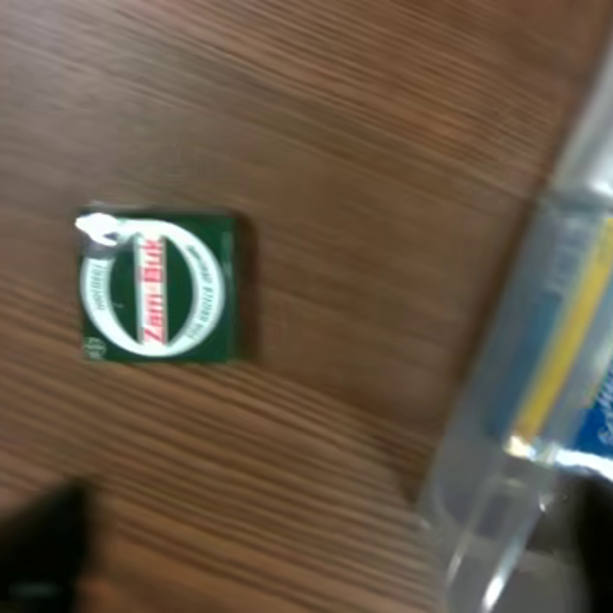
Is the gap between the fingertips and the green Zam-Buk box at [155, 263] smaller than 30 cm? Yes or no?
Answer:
Yes
